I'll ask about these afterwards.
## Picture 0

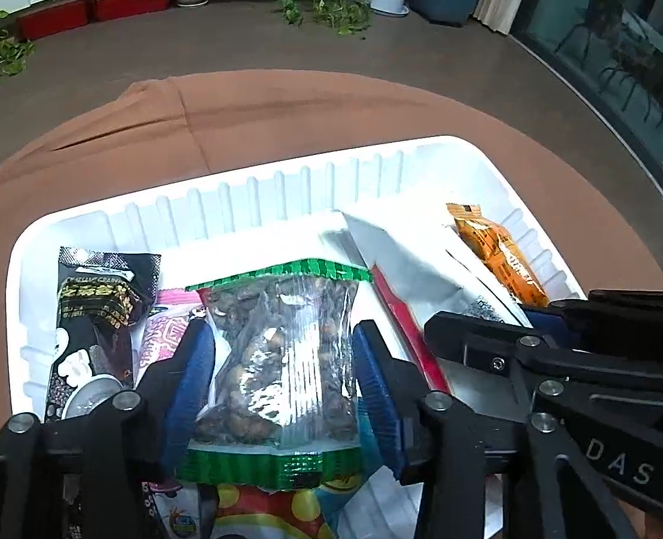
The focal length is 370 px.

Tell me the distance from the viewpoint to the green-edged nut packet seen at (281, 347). ~0.125m
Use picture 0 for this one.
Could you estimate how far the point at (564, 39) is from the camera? ~2.030m
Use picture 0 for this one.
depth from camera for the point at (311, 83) ~0.267m
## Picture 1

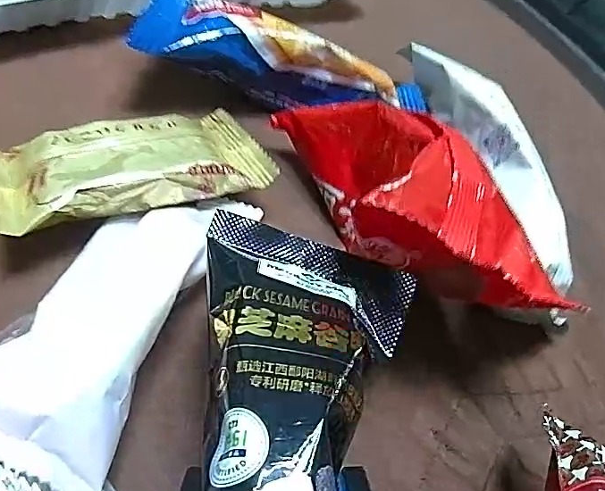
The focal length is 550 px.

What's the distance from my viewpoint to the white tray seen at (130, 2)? ~0.278m
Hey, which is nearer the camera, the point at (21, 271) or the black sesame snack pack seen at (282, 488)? the black sesame snack pack seen at (282, 488)
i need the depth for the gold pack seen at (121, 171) ~0.198m
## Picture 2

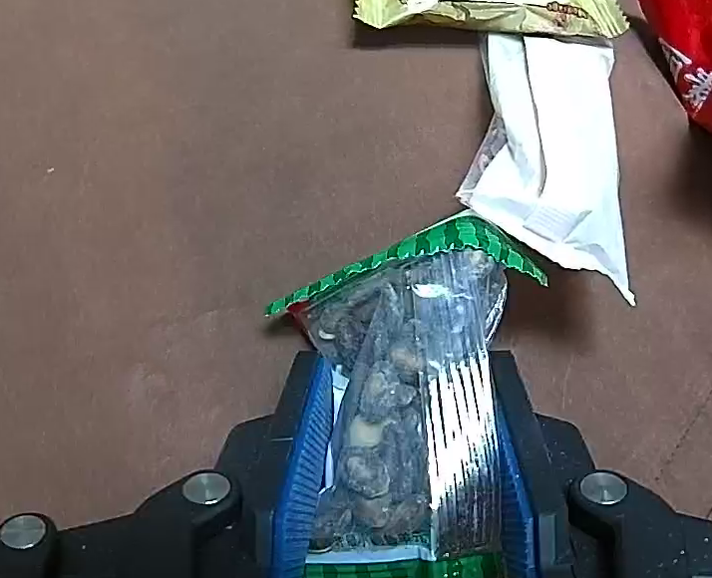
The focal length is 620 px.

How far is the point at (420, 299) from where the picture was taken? ~0.117m
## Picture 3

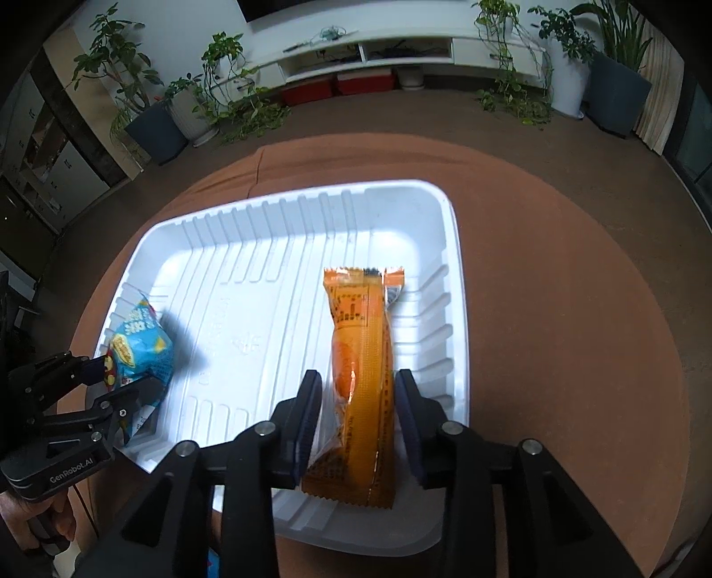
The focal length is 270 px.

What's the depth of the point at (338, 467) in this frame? ~0.099m
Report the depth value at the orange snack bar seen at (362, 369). ~0.114m
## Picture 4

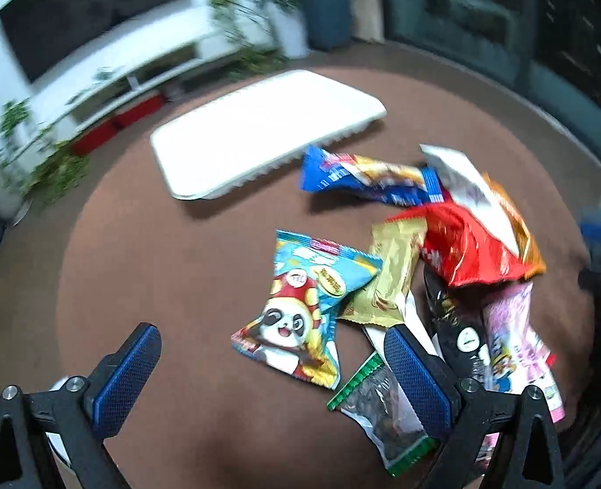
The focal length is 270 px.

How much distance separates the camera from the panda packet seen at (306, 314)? ~0.202m
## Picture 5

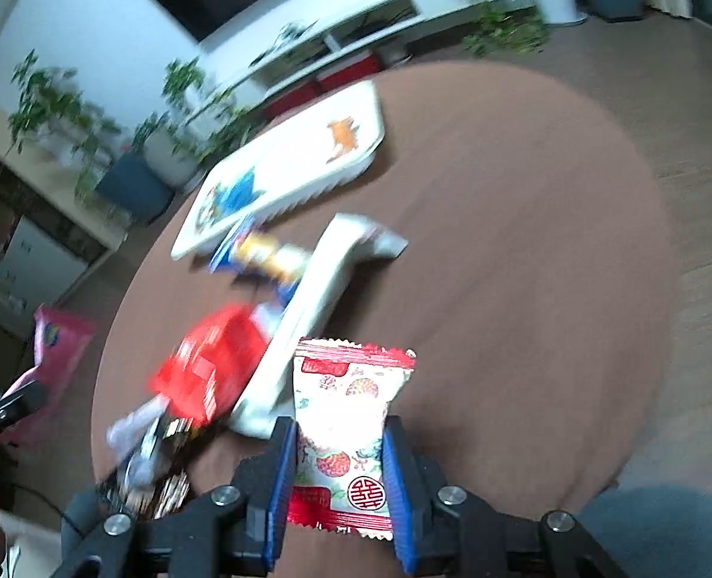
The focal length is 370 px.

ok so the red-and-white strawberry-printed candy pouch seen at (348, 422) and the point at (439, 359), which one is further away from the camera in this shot the point at (439, 359)
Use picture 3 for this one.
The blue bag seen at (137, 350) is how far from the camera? ~0.137m
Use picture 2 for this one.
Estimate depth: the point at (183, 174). ~0.154m
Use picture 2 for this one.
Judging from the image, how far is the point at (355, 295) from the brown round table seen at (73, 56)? ~0.120m
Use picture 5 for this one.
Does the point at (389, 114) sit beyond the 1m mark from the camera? no
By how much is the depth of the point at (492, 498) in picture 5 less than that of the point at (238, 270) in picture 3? 0.058m
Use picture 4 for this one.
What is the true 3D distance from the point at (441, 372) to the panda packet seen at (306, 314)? ~0.135m
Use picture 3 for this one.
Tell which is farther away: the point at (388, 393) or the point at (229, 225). the point at (229, 225)
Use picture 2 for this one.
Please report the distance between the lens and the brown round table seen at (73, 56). ~0.165m
